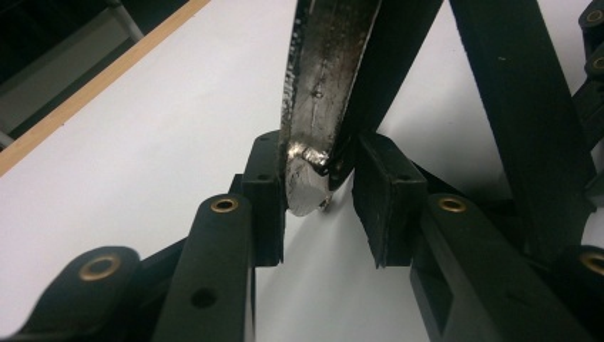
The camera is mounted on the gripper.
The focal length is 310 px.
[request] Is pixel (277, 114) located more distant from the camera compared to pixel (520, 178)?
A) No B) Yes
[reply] B)
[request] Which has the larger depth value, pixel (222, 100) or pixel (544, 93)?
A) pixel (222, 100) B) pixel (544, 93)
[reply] A)
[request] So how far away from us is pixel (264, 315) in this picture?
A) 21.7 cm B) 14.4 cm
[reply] B)
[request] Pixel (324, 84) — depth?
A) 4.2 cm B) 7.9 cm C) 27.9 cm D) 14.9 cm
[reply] B)
